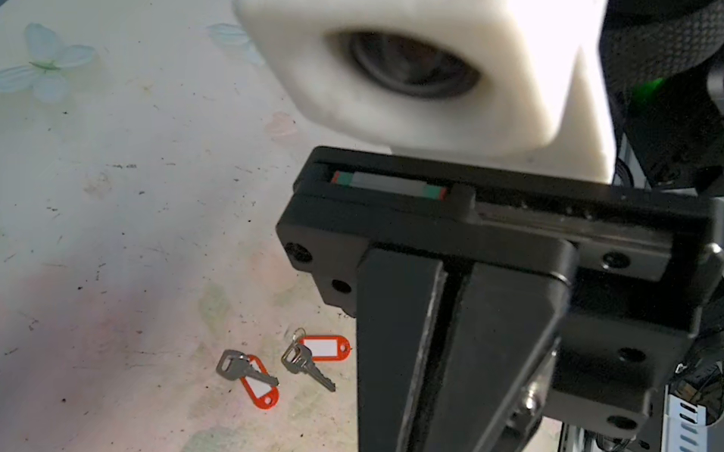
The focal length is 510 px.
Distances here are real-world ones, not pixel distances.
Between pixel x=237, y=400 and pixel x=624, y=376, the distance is 35.2 cm.
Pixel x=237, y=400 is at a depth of 41.2 cm.
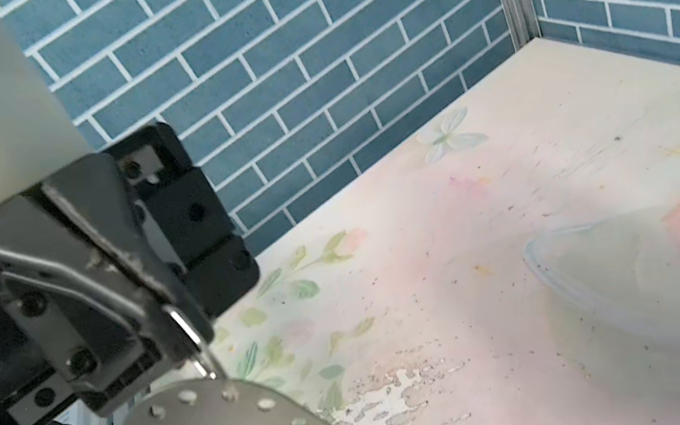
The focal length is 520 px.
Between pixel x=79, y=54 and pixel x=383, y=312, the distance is 44.2 cm.
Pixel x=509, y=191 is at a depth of 57.9 cm.
